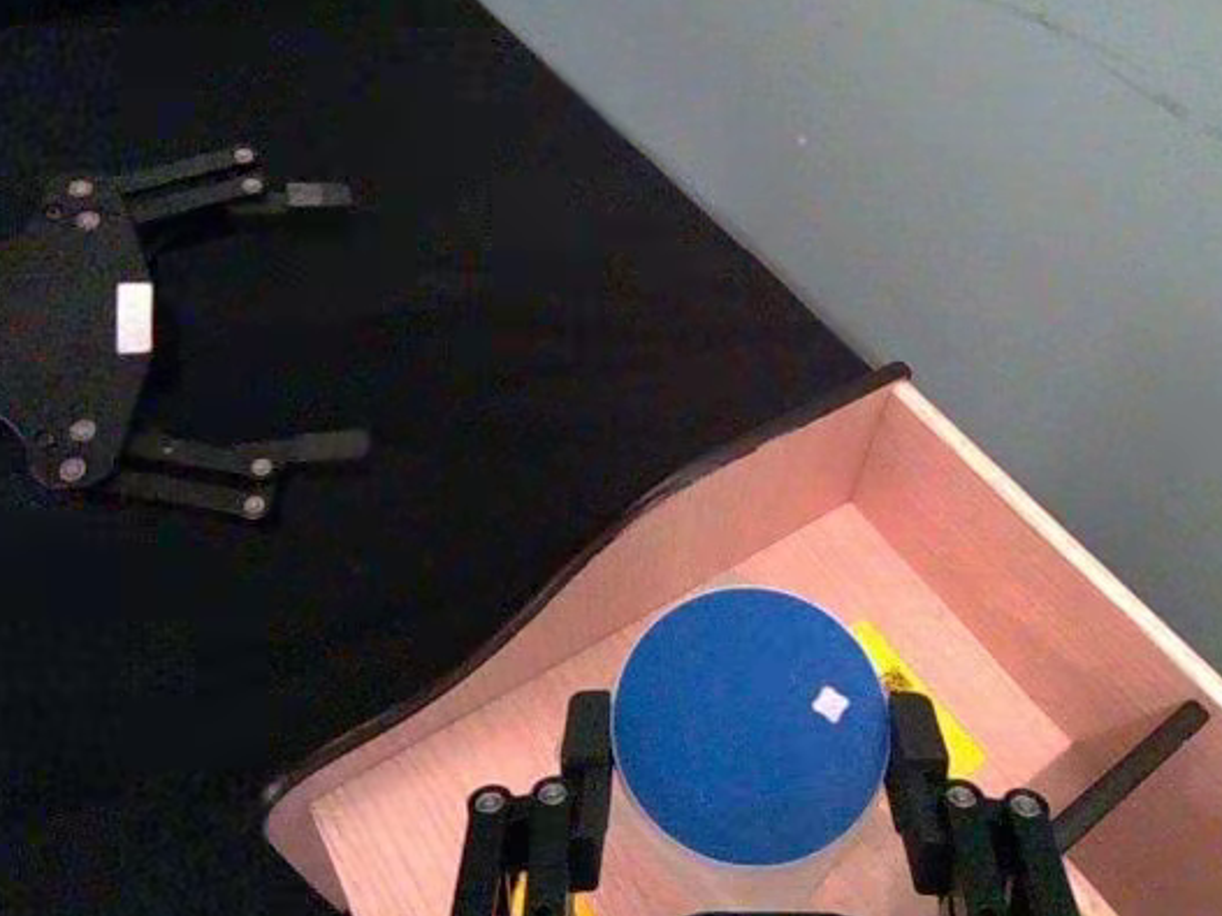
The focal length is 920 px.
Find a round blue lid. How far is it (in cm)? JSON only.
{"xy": [747, 708], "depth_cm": 15.5}
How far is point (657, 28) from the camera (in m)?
0.49
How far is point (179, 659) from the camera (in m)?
0.32
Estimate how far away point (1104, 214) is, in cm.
31.1
